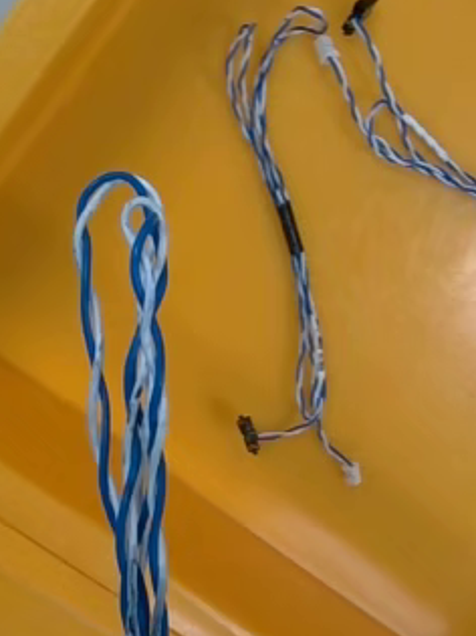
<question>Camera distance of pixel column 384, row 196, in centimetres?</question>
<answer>around 28.6 cm</answer>
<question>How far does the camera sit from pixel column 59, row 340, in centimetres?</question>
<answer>around 28.5 cm</answer>
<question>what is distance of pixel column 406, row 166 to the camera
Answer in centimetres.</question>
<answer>around 28.1 cm</answer>
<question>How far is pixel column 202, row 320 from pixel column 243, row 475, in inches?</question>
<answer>around 2.5 in</answer>
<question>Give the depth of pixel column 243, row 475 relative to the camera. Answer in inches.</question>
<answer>around 12.1 in</answer>
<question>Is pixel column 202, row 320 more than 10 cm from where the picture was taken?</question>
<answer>yes</answer>
